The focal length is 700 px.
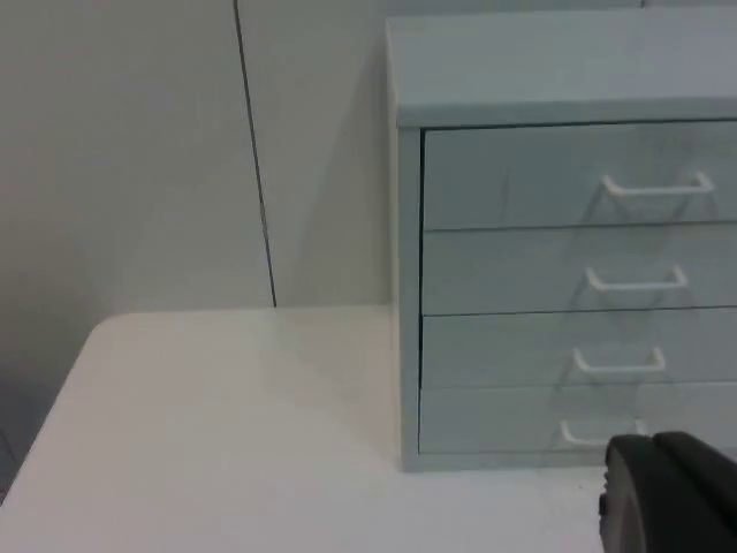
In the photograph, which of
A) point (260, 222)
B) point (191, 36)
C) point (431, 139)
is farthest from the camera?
point (260, 222)

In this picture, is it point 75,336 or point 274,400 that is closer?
point 274,400

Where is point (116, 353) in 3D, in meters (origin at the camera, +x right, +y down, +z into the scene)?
(-0.290, 0.072, 0.805)

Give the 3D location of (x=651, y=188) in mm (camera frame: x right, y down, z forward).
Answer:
(189, -69, 483)

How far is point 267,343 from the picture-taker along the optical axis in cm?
81.1

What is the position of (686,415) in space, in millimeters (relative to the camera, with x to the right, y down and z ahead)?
(268, 108, 608)

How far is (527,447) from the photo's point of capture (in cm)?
62.5

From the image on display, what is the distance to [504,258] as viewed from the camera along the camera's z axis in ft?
1.686

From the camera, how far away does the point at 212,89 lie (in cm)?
71.0

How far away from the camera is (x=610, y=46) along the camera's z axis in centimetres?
56.1

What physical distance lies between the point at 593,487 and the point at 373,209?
0.369 metres

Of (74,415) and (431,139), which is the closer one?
(431,139)

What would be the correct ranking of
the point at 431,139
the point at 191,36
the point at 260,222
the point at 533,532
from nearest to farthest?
the point at 431,139
the point at 533,532
the point at 191,36
the point at 260,222

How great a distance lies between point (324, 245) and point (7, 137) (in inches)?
13.63

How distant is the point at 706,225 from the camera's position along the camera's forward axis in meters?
0.503

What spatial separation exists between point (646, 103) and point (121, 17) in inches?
19.03

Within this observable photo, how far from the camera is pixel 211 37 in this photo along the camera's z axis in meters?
0.682

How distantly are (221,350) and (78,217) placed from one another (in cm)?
21.4

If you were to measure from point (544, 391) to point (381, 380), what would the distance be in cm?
20.8

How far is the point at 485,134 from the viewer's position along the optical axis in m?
0.458

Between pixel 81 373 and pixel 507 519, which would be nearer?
pixel 507 519

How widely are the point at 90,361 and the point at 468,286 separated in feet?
1.564

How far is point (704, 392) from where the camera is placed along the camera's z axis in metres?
0.594
